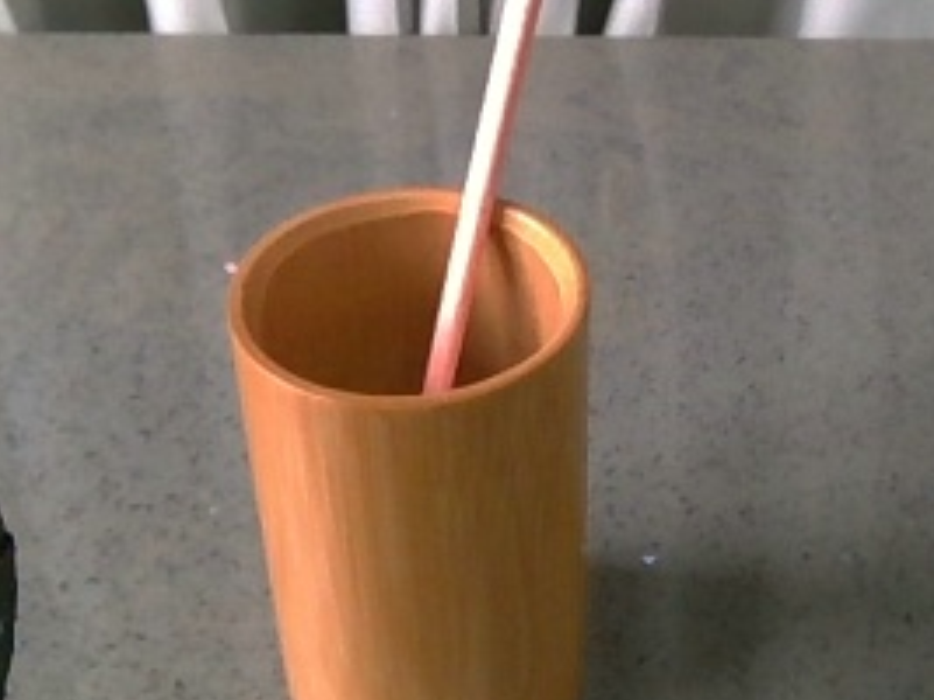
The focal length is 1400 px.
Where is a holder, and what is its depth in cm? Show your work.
Pixel: (418, 495)
Edges: (257, 491), (582, 491)
Span in the image = 582 - 257 = 325 px
Physical span: about 7.3 cm
Distance = focal length * physical span / span in the image = 1400 * 7.3 / 325 = 31.4 cm
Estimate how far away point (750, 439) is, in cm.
45.5
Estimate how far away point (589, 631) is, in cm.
38.8
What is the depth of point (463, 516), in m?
0.294
